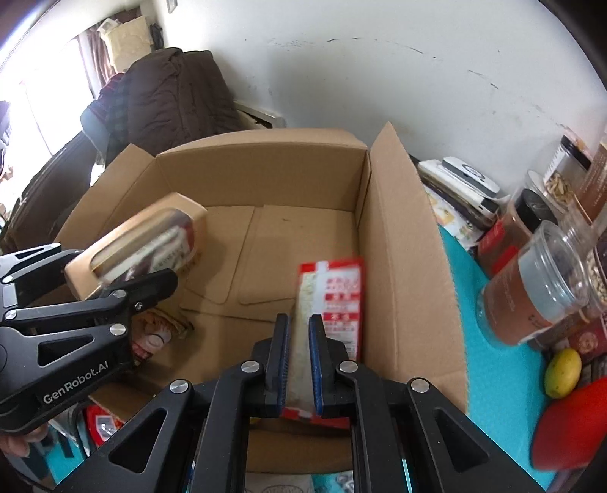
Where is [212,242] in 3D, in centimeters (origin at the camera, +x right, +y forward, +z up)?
(-9.6, 24.7, 1.8)

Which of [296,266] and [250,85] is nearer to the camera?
[296,266]

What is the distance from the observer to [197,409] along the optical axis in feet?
0.189

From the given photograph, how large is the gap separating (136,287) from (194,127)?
660 millimetres

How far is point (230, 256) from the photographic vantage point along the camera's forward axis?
235 millimetres

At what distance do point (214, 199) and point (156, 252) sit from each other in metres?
0.164

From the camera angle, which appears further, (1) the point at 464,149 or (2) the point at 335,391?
(1) the point at 464,149

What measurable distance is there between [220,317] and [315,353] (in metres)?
0.137

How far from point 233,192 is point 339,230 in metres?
0.130

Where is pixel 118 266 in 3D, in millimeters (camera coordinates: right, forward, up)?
(-102, 103, -4)

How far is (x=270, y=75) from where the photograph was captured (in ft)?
1.860

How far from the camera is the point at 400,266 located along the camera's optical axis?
0.367 feet

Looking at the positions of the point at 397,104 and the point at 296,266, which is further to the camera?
the point at 397,104

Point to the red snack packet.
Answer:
(334, 300)

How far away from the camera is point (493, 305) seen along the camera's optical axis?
16.2cm

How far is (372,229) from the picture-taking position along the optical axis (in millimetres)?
176

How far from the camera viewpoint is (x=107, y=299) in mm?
79

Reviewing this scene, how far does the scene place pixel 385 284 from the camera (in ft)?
0.424
